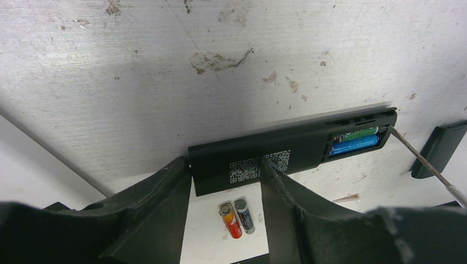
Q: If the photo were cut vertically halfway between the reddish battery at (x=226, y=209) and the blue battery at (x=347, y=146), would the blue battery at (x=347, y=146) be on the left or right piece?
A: right
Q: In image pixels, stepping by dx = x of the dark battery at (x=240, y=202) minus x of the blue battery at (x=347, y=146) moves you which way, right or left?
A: left
